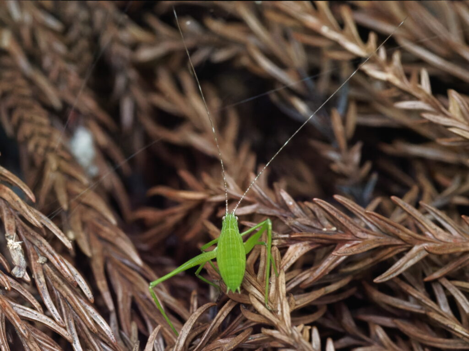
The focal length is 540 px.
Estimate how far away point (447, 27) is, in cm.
10.5
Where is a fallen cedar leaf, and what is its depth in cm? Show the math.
Position in the image: (43, 286)
Edge pixels: (27, 244), (61, 326)
Span in pixels = √((61 - 27)² + (326 - 244)²) = 89 px
True span ≈ 1.4 cm
Depth = focal length · true span / span in pixels = 540 · 1.4 / 89 = 8.5 cm
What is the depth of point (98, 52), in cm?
11.9
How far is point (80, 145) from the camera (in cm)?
11.2
